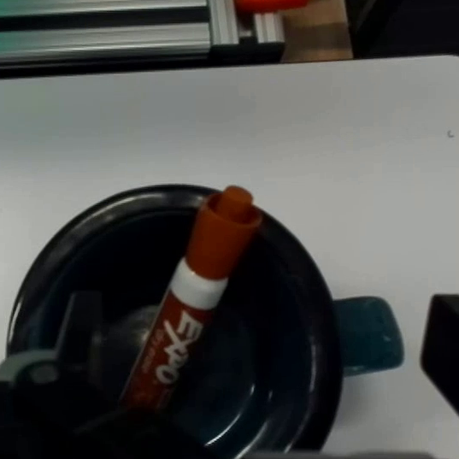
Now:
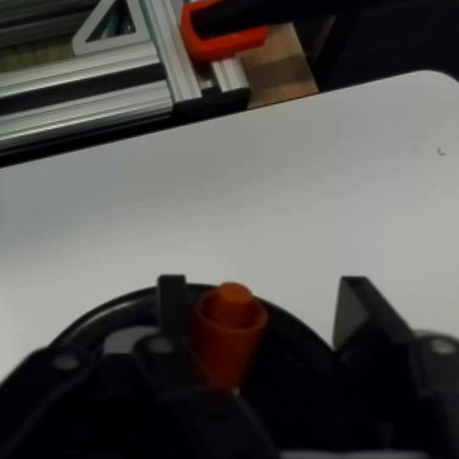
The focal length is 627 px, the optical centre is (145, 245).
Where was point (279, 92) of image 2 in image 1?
[315, 54]
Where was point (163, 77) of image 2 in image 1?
[207, 20]
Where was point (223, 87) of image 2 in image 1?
[260, 38]
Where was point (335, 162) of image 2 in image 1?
[348, 126]
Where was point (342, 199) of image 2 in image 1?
[347, 160]
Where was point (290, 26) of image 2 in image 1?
out of view
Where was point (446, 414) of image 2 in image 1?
on the gripper
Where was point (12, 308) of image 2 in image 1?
[34, 200]
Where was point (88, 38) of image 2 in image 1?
out of view
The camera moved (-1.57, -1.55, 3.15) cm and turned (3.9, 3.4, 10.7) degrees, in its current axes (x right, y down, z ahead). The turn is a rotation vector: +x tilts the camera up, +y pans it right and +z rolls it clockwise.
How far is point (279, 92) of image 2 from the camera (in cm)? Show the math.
In image 1: (315, 54)
Lens distortion: small
Corrected for the turn = (315, 54) rotated by (-3.9, -3.4, -10.7) degrees = (240, 78)
Shift in x = 240 - 279 = -39 px
Pixels from centre = 240 - 145 = 95 px
Depth = (focal length · move right - pixels from centre · move ahead) / shift = (627 · (-1.57) - 95 · 3.15) / (-39) = (-984.39 - 299.25) / (-39) = -1283.64 / (-39) = 32.9 cm
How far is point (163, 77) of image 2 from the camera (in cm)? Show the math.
In image 1: (207, 20)
Lens distortion: small
Corrected for the turn = (207, 20) rotated by (-3.9, -3.4, -10.7) degrees = (131, 63)
Shift in x = 131 - 163 = -32 px
Pixels from centre = 131 - 145 = -14 px
Depth = (focal length · move right - pixels from centre · move ahead) / shift = (627 · (-1.57) - (-14) · 3.15) / (-32) = (-984.39 - (-44.1)) / (-32) = -940.29 / (-32) = 29.4 cm
